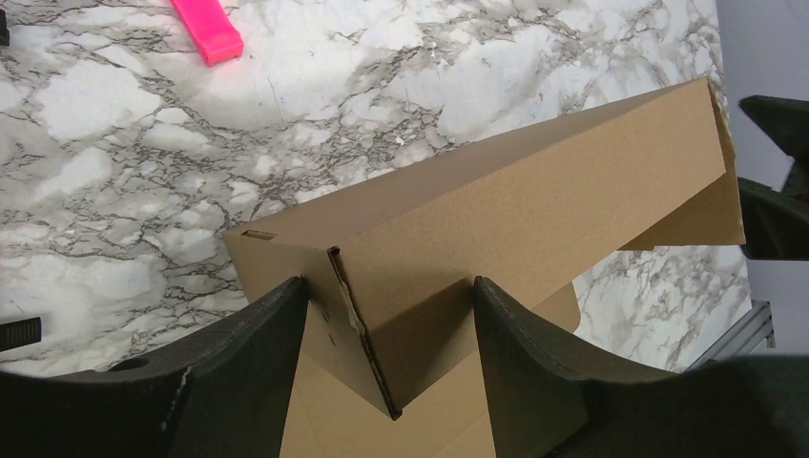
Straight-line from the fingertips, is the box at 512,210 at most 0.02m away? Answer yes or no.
No
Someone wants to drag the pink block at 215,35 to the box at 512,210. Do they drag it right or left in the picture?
Right
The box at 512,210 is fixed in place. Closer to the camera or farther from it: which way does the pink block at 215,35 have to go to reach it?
Closer
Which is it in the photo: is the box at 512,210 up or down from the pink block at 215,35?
Down
